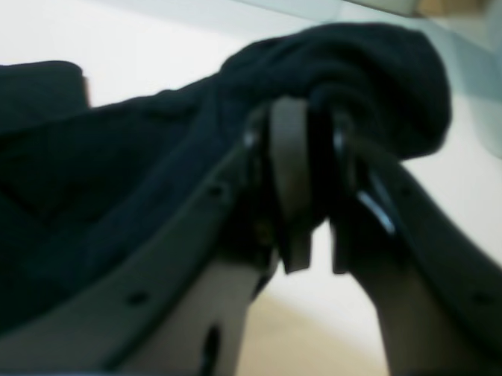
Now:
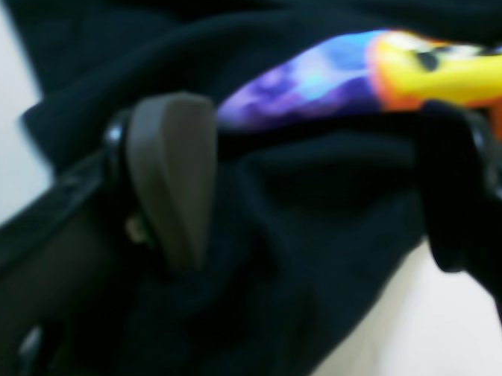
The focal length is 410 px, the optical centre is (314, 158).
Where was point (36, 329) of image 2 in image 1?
on the gripper
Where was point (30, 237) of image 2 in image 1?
on the gripper
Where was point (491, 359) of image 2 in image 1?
out of view
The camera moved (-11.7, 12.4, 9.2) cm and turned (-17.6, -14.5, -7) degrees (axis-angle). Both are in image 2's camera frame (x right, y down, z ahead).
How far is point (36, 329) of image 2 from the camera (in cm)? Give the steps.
In image 1: it moves with the camera, so can't triangulate
Estimated depth: about 6.5 cm
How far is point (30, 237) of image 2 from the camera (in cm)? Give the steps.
In image 1: it moves with the camera, so can't triangulate
Estimated depth: about 6.4 cm
